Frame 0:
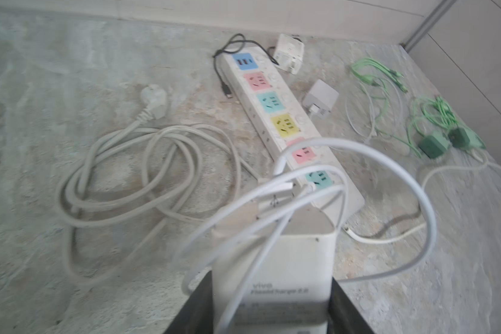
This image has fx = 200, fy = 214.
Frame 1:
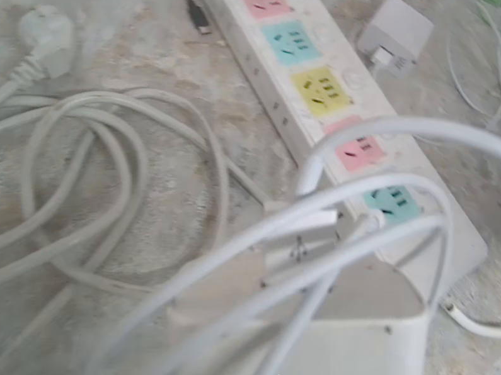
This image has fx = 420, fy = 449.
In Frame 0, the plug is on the left.
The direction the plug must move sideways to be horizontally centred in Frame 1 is right.
